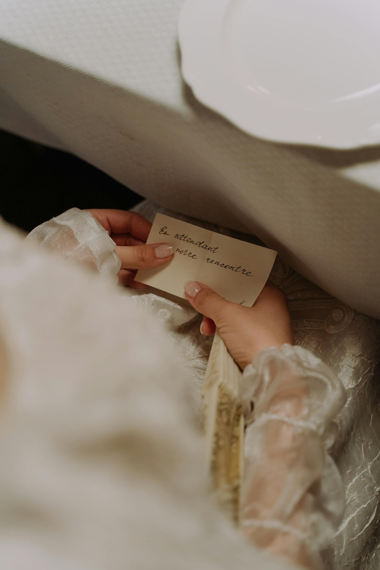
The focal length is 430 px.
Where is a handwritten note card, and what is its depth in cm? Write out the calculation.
Location: (207, 261)
Edge pixels: (147, 242), (268, 276)
Apparent size = √((268 − 147)² + (276 − 242)²) = 126 px
Physical size ≈ 9.8 cm
Distance = focal length × physical size ÷ apparent size = 430 × 9.8 ÷ 126 = 33.4 cm
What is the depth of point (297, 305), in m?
0.344
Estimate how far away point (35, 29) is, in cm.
26.9
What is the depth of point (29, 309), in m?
0.183
